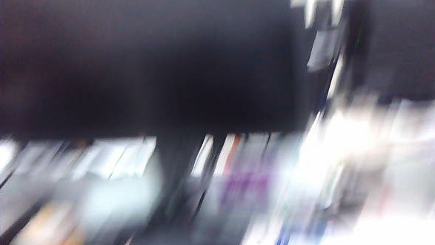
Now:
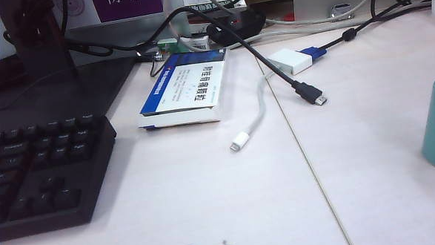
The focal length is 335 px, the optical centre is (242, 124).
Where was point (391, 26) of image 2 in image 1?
out of view
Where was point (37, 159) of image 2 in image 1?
out of view
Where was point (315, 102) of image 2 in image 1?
out of view
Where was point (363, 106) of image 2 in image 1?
out of view
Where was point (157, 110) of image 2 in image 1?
out of view
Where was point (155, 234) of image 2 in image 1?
out of view
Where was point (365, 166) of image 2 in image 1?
out of view
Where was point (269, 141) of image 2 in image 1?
out of view
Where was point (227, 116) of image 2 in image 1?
out of view
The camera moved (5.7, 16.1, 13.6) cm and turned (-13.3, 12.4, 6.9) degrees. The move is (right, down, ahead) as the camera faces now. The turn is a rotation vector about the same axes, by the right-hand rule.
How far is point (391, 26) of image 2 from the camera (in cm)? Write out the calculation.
In image 1: out of view, so can't triangulate
Depth by eye ≈ 57.8 cm
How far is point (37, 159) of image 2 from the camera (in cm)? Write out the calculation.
In image 1: out of view, so can't triangulate
Depth by eye ≈ 32.4 cm
